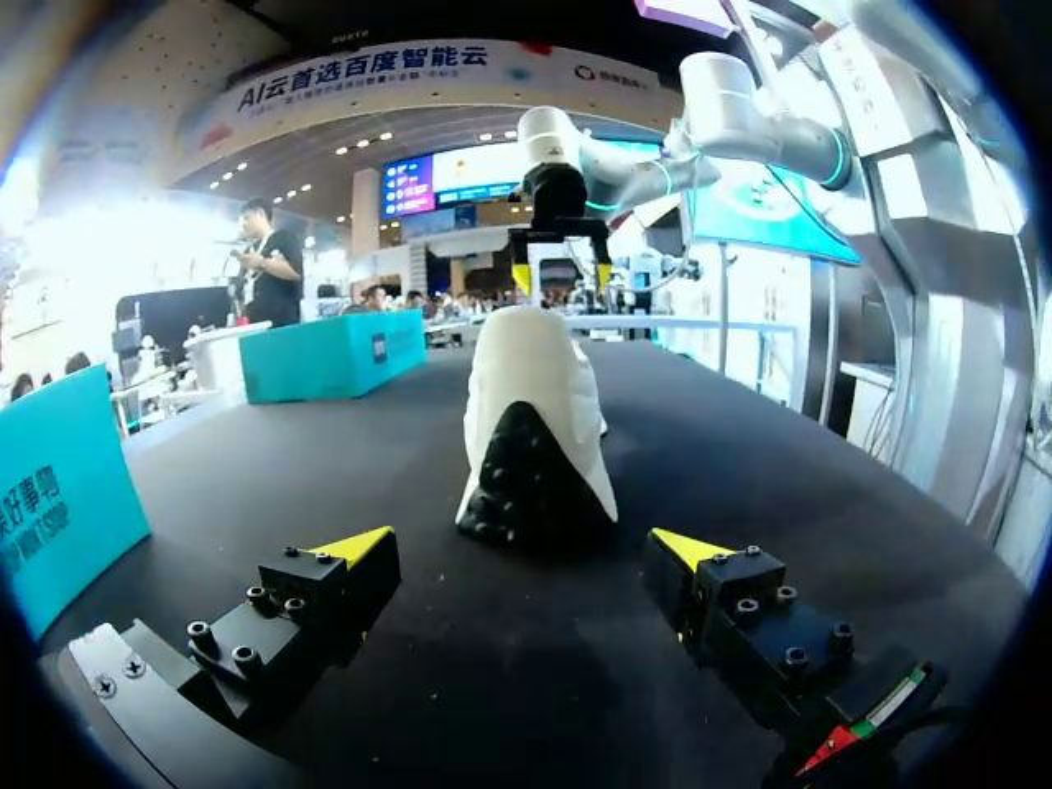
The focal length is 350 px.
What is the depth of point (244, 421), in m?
0.435
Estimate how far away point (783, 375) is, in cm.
243.8
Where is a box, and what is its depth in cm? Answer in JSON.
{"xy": [334, 357], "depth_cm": 52.1}
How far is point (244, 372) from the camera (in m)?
0.541
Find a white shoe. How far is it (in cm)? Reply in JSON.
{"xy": [538, 480], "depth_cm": 16.2}
